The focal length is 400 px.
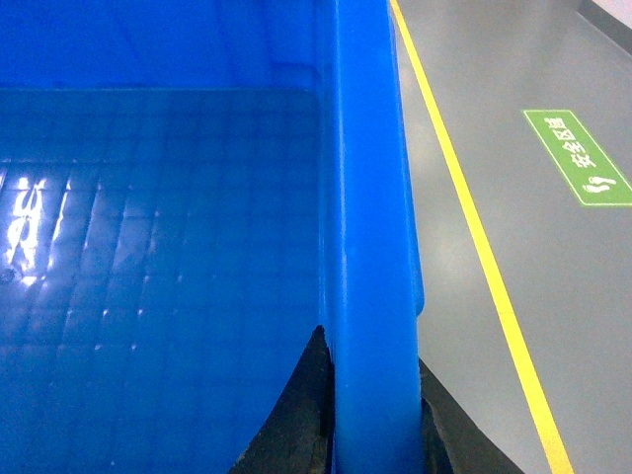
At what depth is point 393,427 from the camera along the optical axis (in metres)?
0.070

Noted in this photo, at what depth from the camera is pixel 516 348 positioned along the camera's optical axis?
1.210 metres

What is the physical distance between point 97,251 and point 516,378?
121.8cm

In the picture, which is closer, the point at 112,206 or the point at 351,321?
the point at 351,321

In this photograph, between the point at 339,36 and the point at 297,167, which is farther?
the point at 297,167

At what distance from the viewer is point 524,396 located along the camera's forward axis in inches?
44.52

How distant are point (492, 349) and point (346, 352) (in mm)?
1275

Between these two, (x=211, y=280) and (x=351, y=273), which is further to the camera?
(x=211, y=280)

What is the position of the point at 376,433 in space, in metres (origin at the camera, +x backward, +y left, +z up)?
(-0.069, -0.009, -0.033)

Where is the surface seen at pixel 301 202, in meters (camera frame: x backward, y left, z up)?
(-0.260, 0.014, 0.028)

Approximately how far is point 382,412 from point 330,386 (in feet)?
0.035

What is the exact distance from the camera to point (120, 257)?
0.250 meters

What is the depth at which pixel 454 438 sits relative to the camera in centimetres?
6.3

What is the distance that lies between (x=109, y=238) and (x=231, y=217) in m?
0.080

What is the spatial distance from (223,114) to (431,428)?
0.887ft

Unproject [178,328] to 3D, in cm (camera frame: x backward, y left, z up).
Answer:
(-23.1, 8.5, -4.9)

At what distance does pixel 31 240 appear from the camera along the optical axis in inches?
10.00

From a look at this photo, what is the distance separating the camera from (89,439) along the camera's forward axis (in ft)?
0.692

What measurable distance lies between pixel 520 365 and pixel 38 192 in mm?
1267

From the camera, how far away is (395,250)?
0.080m

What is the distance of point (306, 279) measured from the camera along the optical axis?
24.3cm
